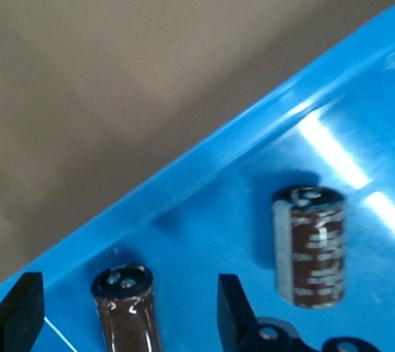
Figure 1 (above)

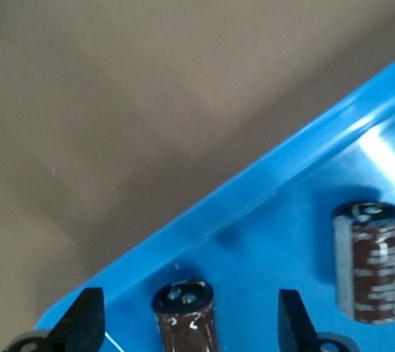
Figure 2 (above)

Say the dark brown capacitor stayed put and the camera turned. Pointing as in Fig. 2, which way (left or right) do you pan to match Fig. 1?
Right.
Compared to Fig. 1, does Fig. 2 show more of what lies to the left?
Yes.
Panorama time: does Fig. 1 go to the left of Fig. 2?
No.
